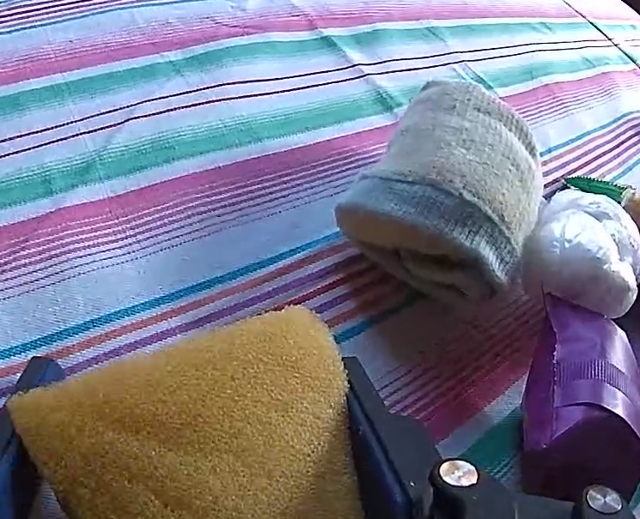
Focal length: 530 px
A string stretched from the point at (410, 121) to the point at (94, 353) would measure 0.12 metres.
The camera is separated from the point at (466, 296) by 0.15 metres.
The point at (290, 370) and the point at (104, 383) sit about 0.03 metres from each other.
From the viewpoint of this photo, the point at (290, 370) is 0.10 metres away.
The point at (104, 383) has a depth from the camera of 0.08 metres.
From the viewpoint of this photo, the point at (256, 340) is 0.10 metres away.
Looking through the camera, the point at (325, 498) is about 0.09 metres away.
